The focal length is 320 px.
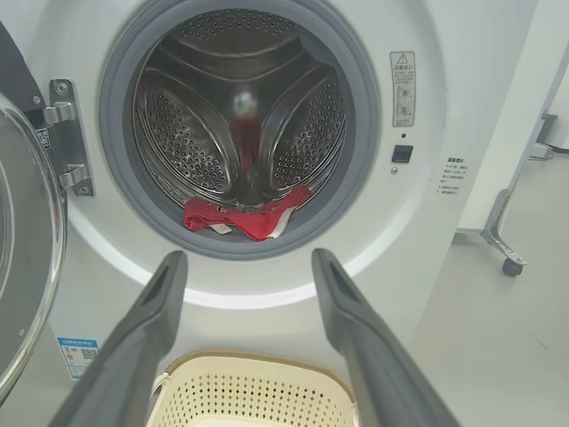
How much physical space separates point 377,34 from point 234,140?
0.626ft

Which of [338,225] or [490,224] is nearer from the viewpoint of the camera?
[338,225]

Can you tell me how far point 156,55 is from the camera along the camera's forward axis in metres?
0.342

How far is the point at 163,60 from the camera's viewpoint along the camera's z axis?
34.9cm

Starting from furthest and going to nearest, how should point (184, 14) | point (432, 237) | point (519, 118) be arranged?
point (519, 118)
point (432, 237)
point (184, 14)

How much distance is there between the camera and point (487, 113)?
0.355 m

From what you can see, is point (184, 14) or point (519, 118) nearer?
point (184, 14)

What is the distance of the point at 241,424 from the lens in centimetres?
48.7

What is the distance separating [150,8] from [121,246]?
27.7cm

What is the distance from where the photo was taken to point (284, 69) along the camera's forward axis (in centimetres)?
37.5

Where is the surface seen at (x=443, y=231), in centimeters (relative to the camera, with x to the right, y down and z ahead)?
(19.5, 2.3, 41.6)

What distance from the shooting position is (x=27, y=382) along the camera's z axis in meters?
0.488

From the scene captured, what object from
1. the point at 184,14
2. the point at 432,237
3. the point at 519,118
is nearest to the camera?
the point at 184,14

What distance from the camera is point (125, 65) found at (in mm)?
318

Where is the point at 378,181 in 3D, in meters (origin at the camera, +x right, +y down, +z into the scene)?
(0.109, -0.037, 0.391)

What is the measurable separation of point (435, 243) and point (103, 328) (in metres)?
0.478

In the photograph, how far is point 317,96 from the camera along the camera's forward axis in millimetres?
376

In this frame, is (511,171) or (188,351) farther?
(511,171)

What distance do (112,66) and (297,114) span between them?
0.210 m

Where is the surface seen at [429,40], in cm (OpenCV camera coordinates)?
(13.7, -16.5, 32.2)

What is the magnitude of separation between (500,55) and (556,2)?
2.511 ft

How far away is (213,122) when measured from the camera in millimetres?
394

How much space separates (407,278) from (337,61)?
29.0 centimetres
